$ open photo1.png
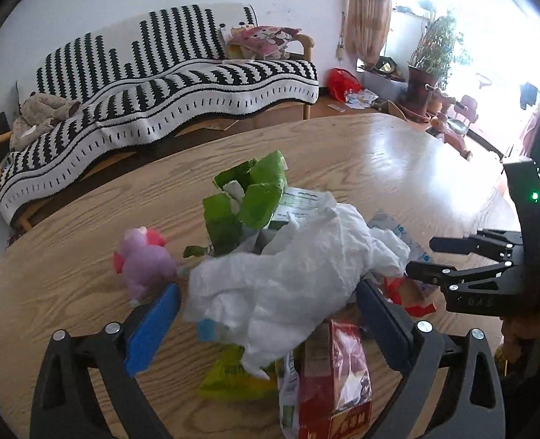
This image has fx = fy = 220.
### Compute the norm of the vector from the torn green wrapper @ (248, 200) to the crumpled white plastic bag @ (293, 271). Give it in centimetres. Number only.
4.4

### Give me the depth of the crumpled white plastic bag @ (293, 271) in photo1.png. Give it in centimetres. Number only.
9.4

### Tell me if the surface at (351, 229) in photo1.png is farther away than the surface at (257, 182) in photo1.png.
Nope.

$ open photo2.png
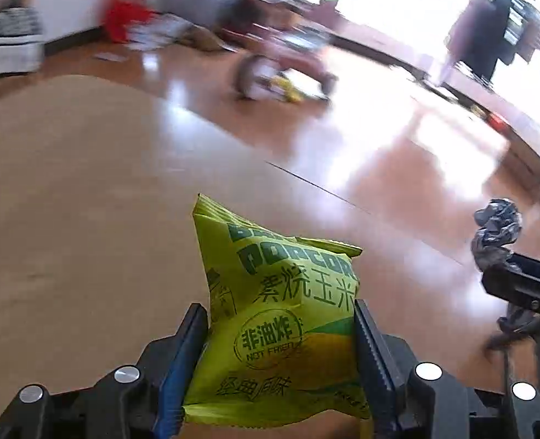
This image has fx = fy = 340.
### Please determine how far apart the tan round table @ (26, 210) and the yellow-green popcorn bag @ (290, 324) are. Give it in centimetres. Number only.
32.9

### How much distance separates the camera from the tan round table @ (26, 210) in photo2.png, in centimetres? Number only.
28.8

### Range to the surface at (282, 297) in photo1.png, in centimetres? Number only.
9.1

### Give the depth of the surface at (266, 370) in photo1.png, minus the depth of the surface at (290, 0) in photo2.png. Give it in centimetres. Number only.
-110.9

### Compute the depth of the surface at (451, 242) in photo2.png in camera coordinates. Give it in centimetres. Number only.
116.0

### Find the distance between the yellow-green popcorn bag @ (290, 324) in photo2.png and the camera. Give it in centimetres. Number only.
9.4

